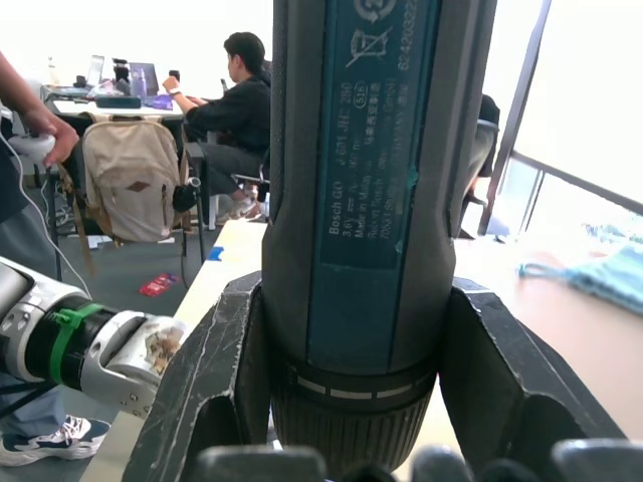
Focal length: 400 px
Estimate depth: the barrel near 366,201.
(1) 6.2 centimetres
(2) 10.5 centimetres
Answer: 1
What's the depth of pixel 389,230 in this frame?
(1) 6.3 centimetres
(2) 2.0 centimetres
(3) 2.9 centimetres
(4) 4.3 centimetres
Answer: 1
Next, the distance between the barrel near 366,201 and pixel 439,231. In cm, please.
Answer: 1.4 centimetres
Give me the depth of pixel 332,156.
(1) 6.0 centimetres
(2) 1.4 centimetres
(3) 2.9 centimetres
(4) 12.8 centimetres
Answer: 1
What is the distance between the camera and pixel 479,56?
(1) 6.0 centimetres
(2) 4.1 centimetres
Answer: 1
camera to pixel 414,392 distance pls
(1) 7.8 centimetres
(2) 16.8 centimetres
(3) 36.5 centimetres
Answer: 1
